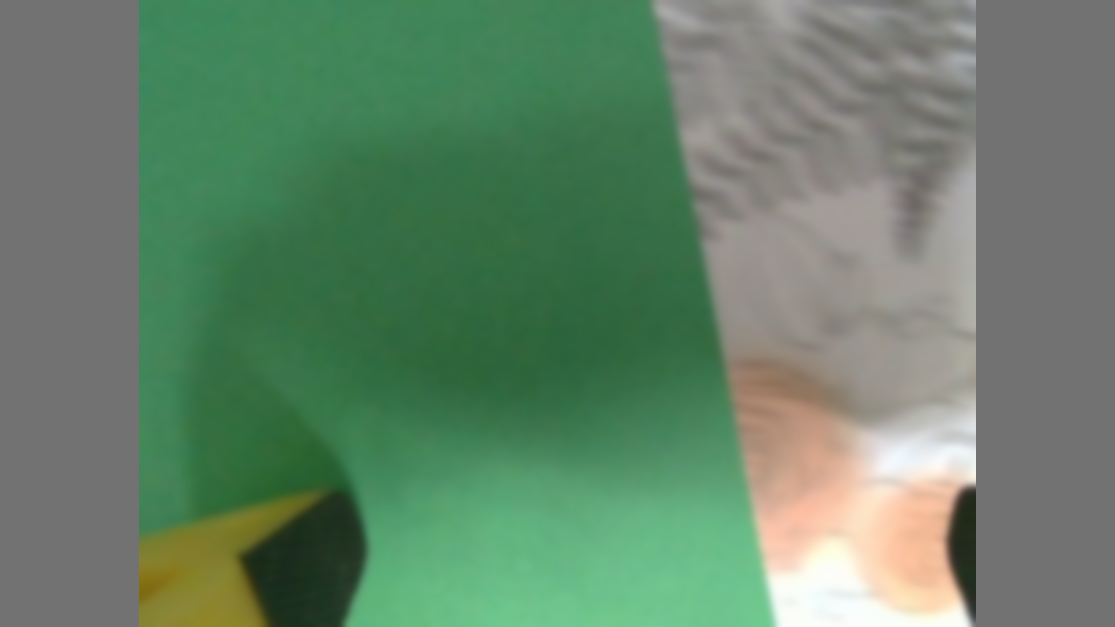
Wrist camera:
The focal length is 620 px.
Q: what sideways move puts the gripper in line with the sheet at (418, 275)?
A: left: 1.4 in
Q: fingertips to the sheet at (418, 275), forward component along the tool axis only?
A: ~0.5 in
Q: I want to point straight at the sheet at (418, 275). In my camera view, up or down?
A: up
